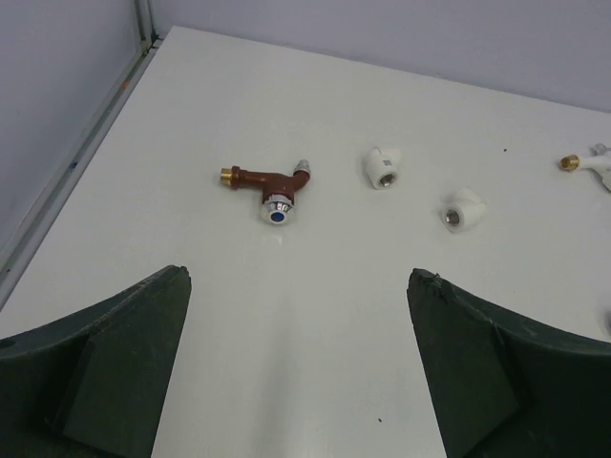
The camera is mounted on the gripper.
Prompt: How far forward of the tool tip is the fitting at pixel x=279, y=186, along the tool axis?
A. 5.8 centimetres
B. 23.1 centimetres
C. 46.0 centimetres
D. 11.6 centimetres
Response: B.

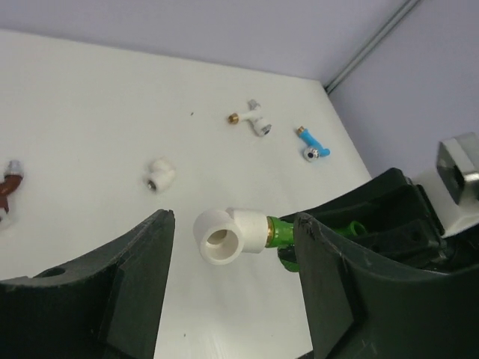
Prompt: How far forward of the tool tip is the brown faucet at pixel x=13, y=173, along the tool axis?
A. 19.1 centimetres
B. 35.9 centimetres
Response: A.

